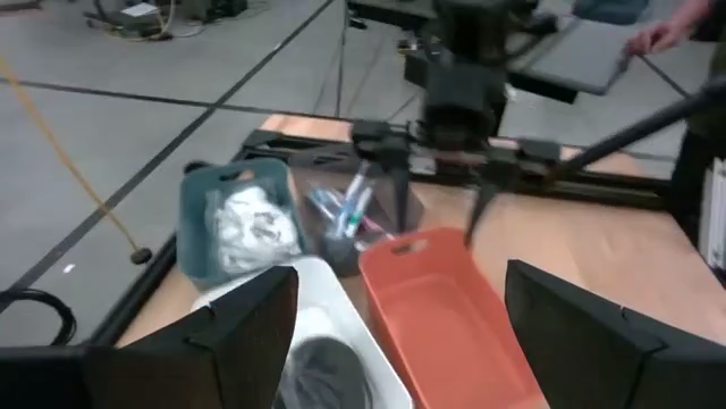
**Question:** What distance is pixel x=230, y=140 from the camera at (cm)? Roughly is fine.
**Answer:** 229 cm or so.

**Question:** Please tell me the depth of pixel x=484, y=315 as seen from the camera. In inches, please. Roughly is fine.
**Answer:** Somewhere near 17 in.

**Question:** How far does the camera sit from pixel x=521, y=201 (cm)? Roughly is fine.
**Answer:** That's 60 cm.

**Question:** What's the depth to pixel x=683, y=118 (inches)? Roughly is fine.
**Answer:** That's 19 in.

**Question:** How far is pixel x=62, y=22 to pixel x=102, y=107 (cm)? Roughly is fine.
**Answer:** Around 240 cm.

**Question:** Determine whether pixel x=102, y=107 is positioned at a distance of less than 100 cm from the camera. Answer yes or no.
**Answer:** No.

